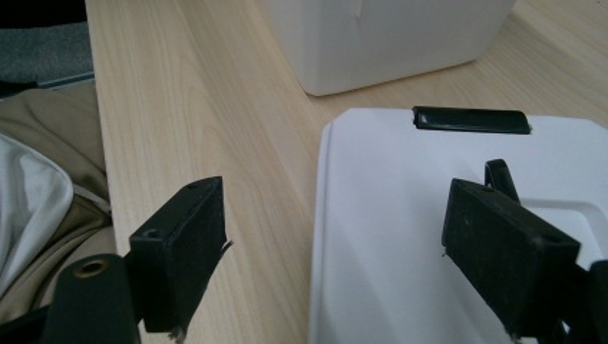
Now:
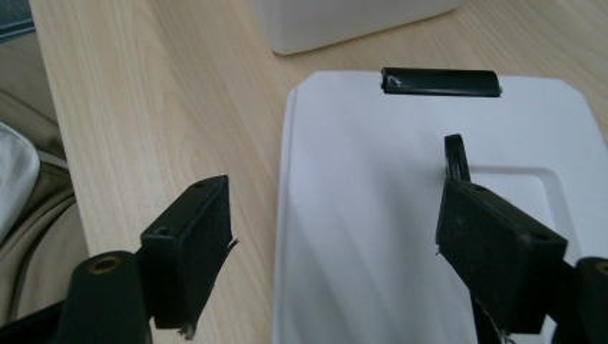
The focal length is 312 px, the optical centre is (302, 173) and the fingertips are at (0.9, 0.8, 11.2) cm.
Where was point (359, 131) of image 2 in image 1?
[393, 161]
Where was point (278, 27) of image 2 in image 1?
[315, 69]
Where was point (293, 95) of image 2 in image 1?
[328, 128]
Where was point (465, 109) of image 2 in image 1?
[497, 144]
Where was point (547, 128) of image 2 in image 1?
[582, 163]
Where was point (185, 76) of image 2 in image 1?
[224, 113]
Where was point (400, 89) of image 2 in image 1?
[432, 125]
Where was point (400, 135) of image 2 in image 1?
[435, 166]
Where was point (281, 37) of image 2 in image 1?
[316, 79]
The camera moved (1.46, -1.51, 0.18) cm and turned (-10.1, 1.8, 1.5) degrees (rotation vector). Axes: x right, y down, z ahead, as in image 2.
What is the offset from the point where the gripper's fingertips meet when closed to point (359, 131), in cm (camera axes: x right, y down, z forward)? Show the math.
In image 1: (393, 161)
Lens distortion: small
Corrected for the turn = (393, 161) rotated by (10.1, -1.8, -1.5) degrees = (383, 103)
Parallax in y = 103 - 131 = -28 px
Pixels from centre = 103 - 173 = -70 px
Depth = (focal length * move down - pixels from centre * move ahead) / parallax = (312 * (-1.51) - (-70) * 0.18) / (-28) = (-471.12 - (-12.6)) / (-28) = -458.52 / (-28) = 16.4 cm
Right of the camera = (x - centre x) * depth / focal length = (359 - 302) * 16.4 / 312 = 3.0 cm
Down from the camera = (y - centre y) * depth / focal length = (131 - 173) * 16.4 / 312 = -2.2 cm
From the fingertips = (right, down, depth) - fingertips = (3.0, -2.2, 16.4) - (0.9, 0.8, 11.2) = (2.1, -3.0, 5.2) cm
Is that point where the fingertips would close? no
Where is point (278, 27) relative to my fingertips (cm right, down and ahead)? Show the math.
In image 1: (315, 69)
Lens distortion: small
Corrected for the turn = (315, 69) rotated by (10.1, -1.8, -1.5) degrees = (302, 3)
Parallax in x = 302 - 278 = 24 px
Pixels from centre = 302 - 302 = 0 px
Depth = (focal length * move right - pixels from centre * move ahead) / parallax = (312 * 1.46 - 0 * 0.18) / 24 = (455.52 - 0) / 24 = 455.52 / 24 = 19.0 cm
Right of the camera = (x - centre x) * depth / focal length = (278 - 302) * 19.0 / 312 = -1.5 cm
Down from the camera = (y - centre y) * depth / focal length = (27 - 173) * 19.0 / 312 = -8.9 cm
From the fingertips = (right, down, depth) - fingertips = (-1.5, -8.9, 19.0) - (0.9, 0.8, 11.2) = (-2.4, -9.7, 7.8) cm
Is that point where the fingertips would close? no
